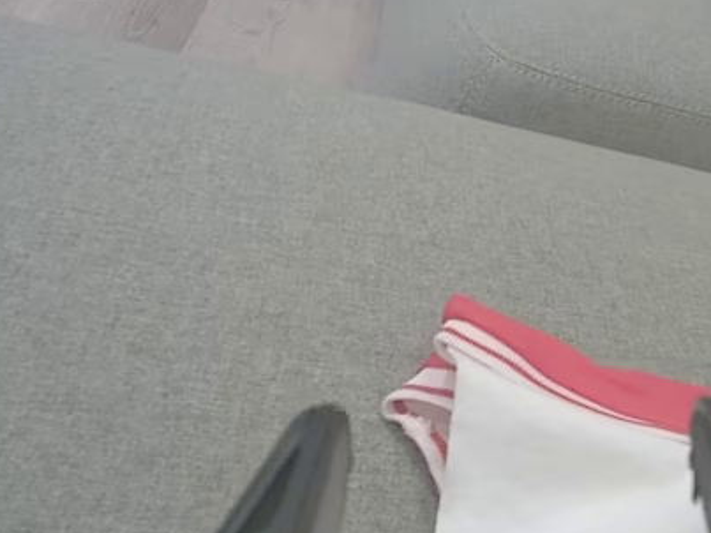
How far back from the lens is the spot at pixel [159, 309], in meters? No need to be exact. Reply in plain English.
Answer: It's 0.26 m away.
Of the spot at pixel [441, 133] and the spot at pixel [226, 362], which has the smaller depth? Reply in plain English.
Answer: Closer: the spot at pixel [226, 362]
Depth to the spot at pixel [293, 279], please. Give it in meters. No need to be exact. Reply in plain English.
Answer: About 0.28 m.
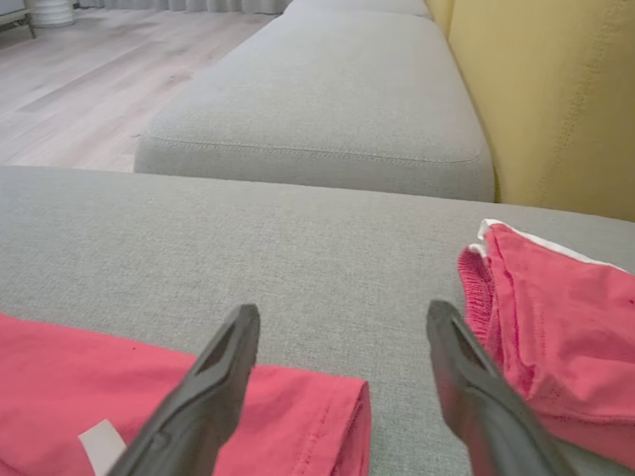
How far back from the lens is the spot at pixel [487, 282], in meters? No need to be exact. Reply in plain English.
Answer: It's 0.28 m away.
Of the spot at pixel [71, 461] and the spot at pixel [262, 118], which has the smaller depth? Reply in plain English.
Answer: Closer: the spot at pixel [71, 461]
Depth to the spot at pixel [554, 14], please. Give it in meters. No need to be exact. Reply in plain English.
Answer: About 0.54 m.
